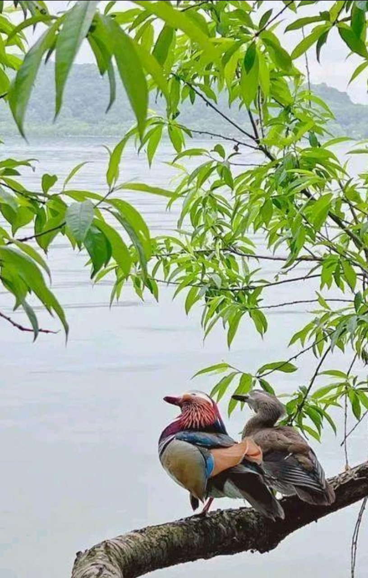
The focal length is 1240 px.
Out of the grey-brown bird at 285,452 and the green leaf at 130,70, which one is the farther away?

the grey-brown bird

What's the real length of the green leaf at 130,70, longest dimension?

0.13 m

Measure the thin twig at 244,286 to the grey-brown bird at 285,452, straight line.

0.42 m

